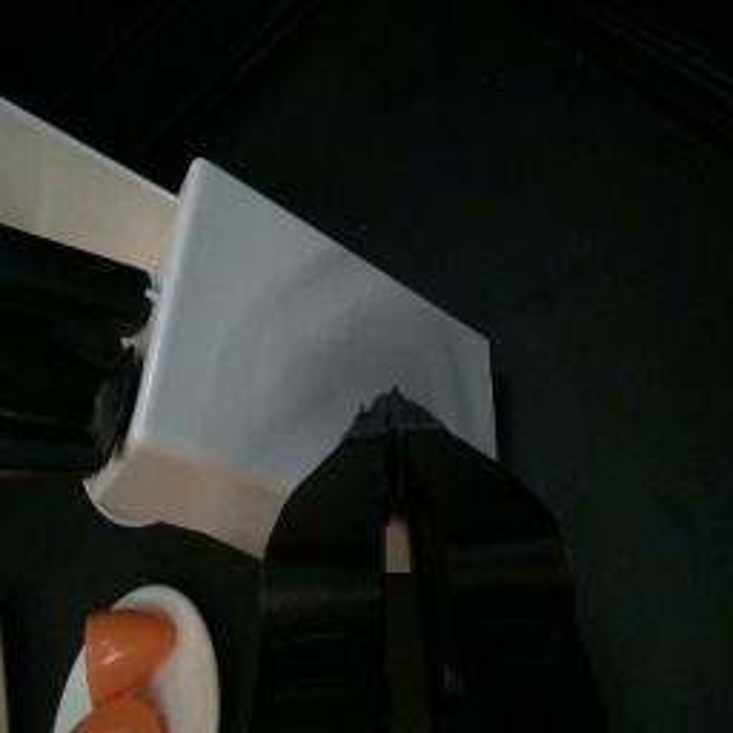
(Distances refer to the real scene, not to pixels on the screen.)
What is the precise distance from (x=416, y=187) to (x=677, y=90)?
15.1 centimetres

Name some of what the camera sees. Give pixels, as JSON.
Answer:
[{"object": "holder", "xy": [287, 345]}]

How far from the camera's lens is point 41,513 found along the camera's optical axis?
1.168 ft

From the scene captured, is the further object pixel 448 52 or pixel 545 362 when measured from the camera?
pixel 448 52

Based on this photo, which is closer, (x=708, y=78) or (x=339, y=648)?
(x=339, y=648)

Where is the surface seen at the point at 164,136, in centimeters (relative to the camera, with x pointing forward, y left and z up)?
(41.2, 18.9, 15.8)

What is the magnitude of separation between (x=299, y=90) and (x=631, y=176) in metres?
0.26

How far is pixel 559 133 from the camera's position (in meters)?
0.27

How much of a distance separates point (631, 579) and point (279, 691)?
0.17 meters

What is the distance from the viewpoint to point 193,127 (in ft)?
1.36

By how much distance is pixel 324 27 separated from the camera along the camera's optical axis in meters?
0.40

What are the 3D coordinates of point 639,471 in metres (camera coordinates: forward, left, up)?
(0.193, -0.117, -0.035)

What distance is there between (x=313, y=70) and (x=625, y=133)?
250 millimetres

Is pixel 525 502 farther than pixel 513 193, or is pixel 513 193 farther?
pixel 513 193

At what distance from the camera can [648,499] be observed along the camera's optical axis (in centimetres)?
18.8

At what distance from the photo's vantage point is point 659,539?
182mm

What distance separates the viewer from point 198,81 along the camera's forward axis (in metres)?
0.42

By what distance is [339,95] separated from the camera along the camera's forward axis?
35.9 centimetres
